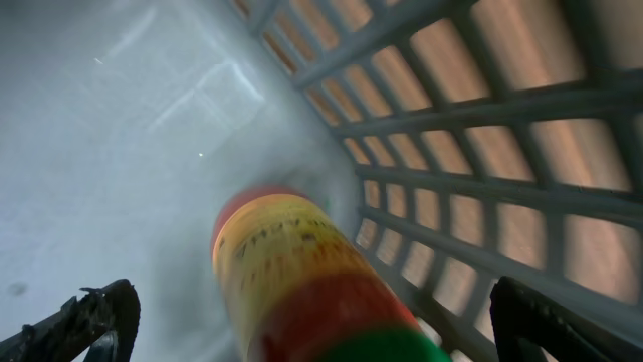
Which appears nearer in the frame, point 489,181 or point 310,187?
point 489,181

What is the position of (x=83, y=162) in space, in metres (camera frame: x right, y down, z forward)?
(-0.125, -0.010, 0.170)

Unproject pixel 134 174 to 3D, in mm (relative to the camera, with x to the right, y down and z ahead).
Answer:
(-103, -4, 178)

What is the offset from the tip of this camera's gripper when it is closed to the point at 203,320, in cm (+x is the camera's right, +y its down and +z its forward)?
(-7.1, 5.1, 10.3)

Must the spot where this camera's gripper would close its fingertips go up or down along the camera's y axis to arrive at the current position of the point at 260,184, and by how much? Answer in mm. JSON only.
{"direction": "up", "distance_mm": 32}

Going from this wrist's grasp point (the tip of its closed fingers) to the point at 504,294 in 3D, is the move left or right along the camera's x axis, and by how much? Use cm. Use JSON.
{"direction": "right", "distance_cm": 4.9}

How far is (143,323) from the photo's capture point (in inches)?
3.49

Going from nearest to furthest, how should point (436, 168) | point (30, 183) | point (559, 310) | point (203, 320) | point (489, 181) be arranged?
point (559, 310) → point (489, 181) → point (436, 168) → point (30, 183) → point (203, 320)

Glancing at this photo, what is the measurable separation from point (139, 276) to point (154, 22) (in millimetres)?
139

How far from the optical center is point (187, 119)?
0.600 feet

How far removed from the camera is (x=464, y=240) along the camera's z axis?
0.13m

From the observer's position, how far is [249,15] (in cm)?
16.9

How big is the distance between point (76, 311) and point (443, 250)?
0.13 m

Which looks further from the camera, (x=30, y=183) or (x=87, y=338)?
(x=30, y=183)

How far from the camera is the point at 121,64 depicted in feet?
0.55

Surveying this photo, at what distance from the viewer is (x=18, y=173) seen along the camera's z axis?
16.1 cm

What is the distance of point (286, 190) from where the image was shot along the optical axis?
20.6 centimetres

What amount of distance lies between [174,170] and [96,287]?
0.08 m

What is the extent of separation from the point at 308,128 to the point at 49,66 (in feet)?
0.45

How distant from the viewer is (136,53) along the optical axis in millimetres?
170

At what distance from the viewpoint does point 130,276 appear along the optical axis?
0.18m

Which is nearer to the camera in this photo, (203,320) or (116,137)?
(116,137)

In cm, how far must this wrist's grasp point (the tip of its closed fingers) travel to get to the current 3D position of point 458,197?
7.1

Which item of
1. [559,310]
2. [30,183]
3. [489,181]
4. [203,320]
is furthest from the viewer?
[203,320]

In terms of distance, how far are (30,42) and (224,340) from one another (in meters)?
0.19

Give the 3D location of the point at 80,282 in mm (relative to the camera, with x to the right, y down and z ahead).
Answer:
(-132, 55, 176)

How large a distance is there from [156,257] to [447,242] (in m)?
0.16
